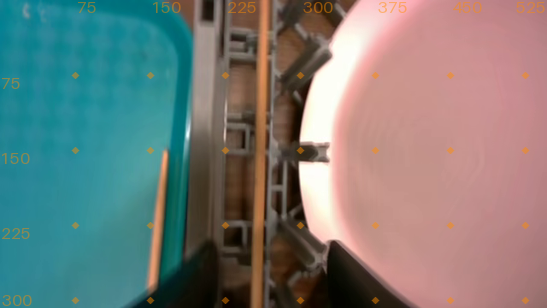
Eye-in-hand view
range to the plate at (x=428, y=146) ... 22 cm.
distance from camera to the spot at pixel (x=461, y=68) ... 20 cm.
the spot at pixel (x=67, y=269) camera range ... 20 cm.
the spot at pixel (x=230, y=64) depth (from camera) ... 21 cm.
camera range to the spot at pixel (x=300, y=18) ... 22 cm.
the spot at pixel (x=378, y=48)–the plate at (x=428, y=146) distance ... 9 cm.
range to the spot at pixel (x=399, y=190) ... 22 cm.
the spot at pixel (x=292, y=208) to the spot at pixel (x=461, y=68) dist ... 16 cm.
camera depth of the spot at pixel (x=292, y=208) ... 22 cm.
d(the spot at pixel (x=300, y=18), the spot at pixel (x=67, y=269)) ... 26 cm.
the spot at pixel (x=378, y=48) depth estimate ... 20 cm.
